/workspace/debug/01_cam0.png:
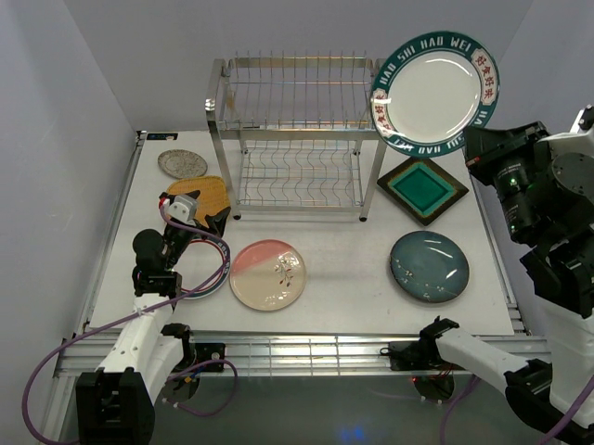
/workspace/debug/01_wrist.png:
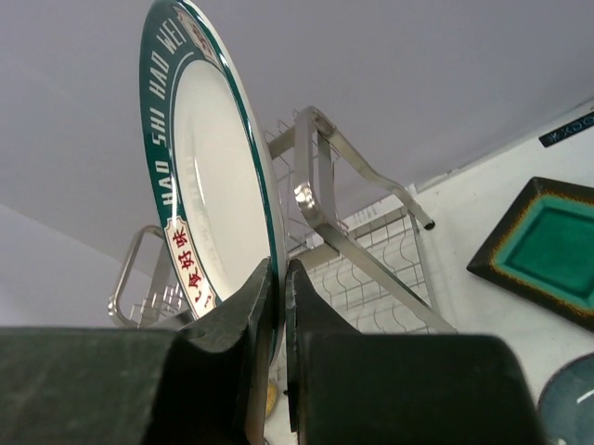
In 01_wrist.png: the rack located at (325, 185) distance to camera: 43.0 cm
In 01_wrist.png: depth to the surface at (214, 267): 25.9 cm
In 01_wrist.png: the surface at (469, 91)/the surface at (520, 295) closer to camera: the surface at (520, 295)
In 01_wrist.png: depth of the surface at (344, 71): 64.3 cm
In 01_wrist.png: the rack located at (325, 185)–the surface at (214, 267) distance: 20.9 cm
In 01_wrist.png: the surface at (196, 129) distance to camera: 23.5 cm
